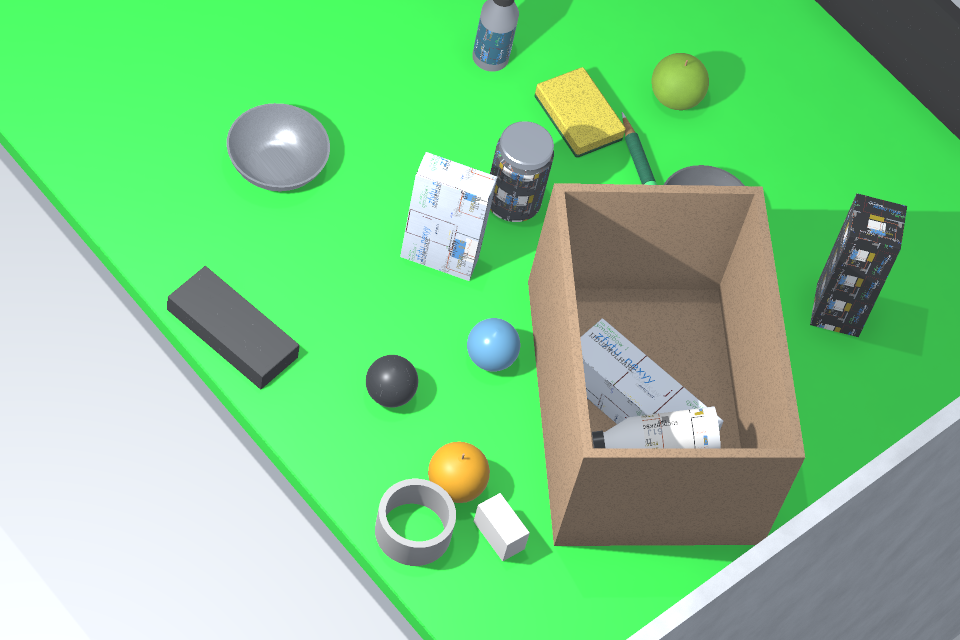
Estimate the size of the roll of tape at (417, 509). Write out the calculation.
Physical span ≈ 10.4 cm
Edge pixels: (404, 564), (425, 480)
Apparent span = √((425 - 404)² + (564 - 480)²) = 87 px
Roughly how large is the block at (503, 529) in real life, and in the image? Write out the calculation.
Physical span ≈ 7.3 cm
Edge pixels: (483, 502), (519, 551)
Apparent span = √((519 - 483)² + (551 - 502)²) = 61 px
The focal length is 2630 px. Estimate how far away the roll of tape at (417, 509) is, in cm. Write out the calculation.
Distance from the camera = focal length · physical span / apparent span = 2630 · 10.4 / 87 = 314.4 cm
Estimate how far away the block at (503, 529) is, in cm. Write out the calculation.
Distance from the camera = focal length · physical span / apparent span = 2630 · 7.3 / 61 = 314.7 cm
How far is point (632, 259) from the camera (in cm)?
332.3
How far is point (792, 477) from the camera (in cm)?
306.5
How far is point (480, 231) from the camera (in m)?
3.26
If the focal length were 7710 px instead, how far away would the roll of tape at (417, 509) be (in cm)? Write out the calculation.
Distance from the camera = focal length · physical span / apparent span = 7710 · 10.4 / 87 = 921.7 cm
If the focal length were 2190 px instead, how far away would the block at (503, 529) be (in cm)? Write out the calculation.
Distance from the camera = focal length · physical span / apparent span = 2190 · 7.3 / 61 = 262.1 cm
